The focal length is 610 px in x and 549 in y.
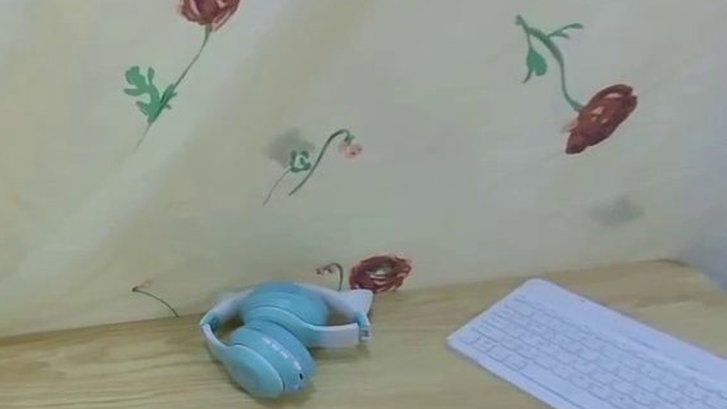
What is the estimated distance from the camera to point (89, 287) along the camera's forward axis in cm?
62.0

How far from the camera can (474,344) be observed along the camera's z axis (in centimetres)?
64.9

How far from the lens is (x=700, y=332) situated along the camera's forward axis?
669 millimetres

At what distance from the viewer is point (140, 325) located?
0.67m

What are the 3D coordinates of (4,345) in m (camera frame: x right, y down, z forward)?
(-0.425, 0.182, 0.642)

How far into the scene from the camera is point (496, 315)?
0.68 metres

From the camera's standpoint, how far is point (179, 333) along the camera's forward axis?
65.8cm

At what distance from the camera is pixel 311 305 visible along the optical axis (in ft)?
2.04

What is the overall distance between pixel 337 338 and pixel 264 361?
84mm

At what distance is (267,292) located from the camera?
625mm

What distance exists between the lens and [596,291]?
2.373ft

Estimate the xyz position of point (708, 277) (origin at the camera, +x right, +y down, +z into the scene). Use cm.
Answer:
(34.1, 9.3, 76.2)

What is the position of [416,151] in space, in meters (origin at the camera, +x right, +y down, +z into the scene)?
(0.044, -0.051, 0.621)
